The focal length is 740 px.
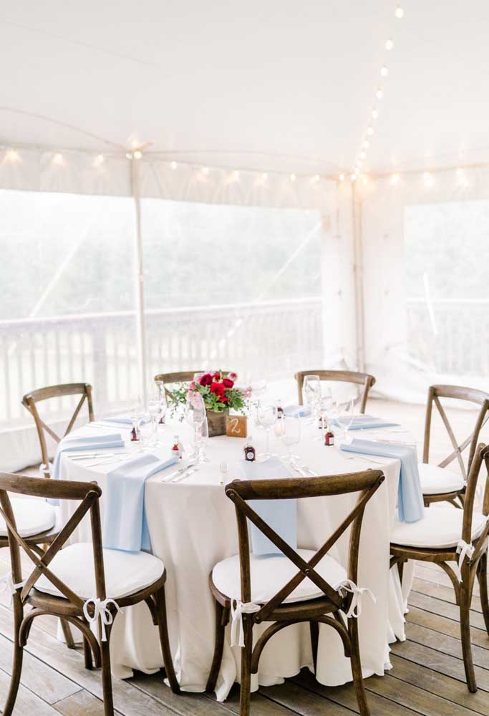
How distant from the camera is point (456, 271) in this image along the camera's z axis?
7551 mm

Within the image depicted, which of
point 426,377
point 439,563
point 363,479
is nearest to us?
point 363,479

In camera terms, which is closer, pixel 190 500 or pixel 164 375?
pixel 190 500

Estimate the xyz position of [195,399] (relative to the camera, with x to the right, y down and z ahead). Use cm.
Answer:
(-20, 17, 298)

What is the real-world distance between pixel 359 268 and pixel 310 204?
0.97 metres

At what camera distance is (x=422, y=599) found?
333 cm

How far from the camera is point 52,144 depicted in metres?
5.42

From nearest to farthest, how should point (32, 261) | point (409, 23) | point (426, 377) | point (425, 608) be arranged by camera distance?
point (425, 608) → point (409, 23) → point (32, 261) → point (426, 377)

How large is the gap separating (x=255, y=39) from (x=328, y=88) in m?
1.02

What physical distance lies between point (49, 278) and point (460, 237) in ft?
13.3

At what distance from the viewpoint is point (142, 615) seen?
2709 mm

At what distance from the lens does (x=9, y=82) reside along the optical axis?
433cm

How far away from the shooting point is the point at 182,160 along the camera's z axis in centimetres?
625

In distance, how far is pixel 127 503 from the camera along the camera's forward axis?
2617mm

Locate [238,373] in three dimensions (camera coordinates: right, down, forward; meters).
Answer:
(-0.06, 0.15, 7.35)

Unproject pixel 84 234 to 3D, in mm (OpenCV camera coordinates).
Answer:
(-1316, -1018, 6109)

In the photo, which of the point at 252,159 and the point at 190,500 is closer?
the point at 190,500

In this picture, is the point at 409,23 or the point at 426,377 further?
the point at 426,377

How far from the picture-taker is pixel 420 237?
771 cm

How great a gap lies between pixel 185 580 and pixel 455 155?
17.8 feet

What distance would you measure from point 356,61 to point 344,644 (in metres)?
3.67

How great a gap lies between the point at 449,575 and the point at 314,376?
117cm

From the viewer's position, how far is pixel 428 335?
777 centimetres
